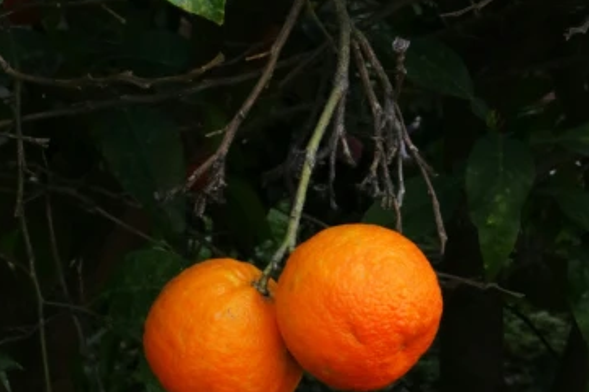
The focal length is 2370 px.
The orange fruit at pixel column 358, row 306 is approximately 8 cm in width.
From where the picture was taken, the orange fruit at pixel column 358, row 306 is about 108 cm away.
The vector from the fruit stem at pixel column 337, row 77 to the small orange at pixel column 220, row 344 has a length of 16 cm.
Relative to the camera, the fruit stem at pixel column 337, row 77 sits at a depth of 103 cm.
